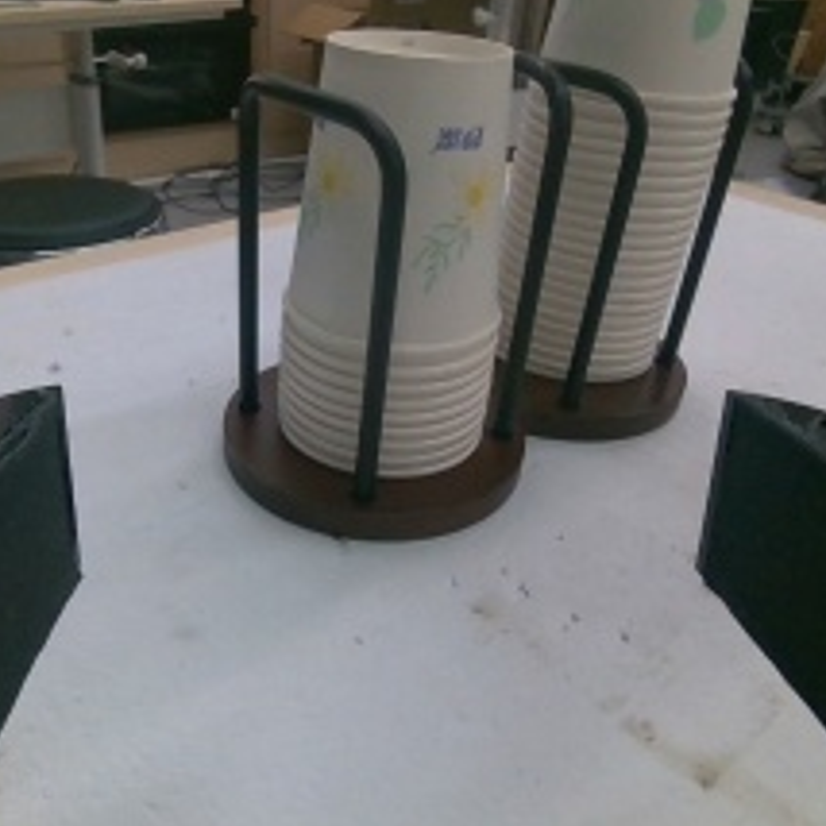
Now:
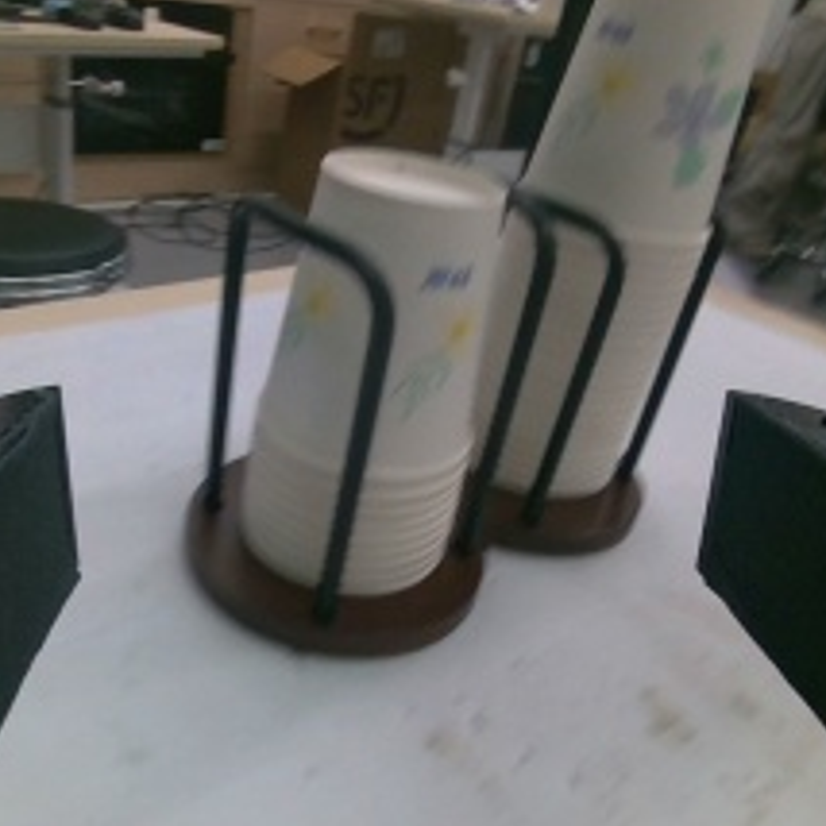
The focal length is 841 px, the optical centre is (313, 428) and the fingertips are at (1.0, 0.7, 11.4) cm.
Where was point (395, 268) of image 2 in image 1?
[405, 129]
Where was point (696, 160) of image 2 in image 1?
[716, 7]
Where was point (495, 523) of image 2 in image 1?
[533, 408]
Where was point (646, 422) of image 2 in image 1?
[685, 299]
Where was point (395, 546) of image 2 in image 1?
[430, 425]
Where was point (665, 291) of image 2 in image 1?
[693, 153]
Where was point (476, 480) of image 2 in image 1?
[508, 367]
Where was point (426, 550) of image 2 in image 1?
[463, 429]
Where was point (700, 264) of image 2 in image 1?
[729, 125]
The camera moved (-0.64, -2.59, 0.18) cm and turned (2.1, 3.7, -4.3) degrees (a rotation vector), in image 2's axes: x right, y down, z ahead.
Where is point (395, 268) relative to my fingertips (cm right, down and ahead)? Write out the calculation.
Match in image 1: (405, 129)
Lens distortion: small
Corrected for the turn = (405, 129) rotated by (-2.1, -3.7, 4.3) degrees = (370, 170)
Parallax in y = 170 - 268 = -98 px
Pixels from centre = 170 - 428 = -258 px
Depth = (focal length * move down - pixels from centre * move ahead) / parallax = (841 * (-2.59) - (-258) * 0.18) / (-98) = (-2178.19 - (-46.44)) / (-98) = -2131.75 / (-98) = 21.8 cm
Right of the camera = (x - centre x) * depth / focal length = (395 - 313) * 21.8 / 841 = 2.1 cm
Down from the camera = (y - centre y) * depth / focal length = (268 - 428) * 21.8 / 841 = -4.1 cm
Offset = (right, down, depth) - fingertips = (2.1, -4.1, 21.8) - (1.0, 0.7, 11.4) = (1.1, -4.8, 10.4) cm
Would closing now pinch that exact spot? no
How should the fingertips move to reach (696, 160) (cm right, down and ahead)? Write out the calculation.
Match in image 1: (716, 7)
Lens distortion: small
Corrected for the turn = (716, 7) rotated by (-2.1, -3.7, 4.3) degrees = (673, 84)
Parallax in y = 84 - 160 = -76 px
Pixels from centre = 84 - 428 = -344 px
Depth = (focal length * move down - pixels from centre * move ahead) / parallax = (841 * (-2.59) - (-344) * 0.18) / (-76) = (-2178.19 - (-61.92)) / (-76) = -2116.27 / (-76) = 27.8 cm
Right of the camera = (x - centre x) * depth / focal length = (696 - 313) * 27.8 / 841 = 12.7 cm
Down from the camera = (y - centre y) * depth / focal length = (160 - 428) * 27.8 / 841 = -8.9 cm
Offset = (right, down, depth) - fingertips = (12.7, -8.9, 27.8) - (1.0, 0.7, 11.4) = (11.7, -9.6, 16.4) cm
Would closing now pinch that exact spot? no
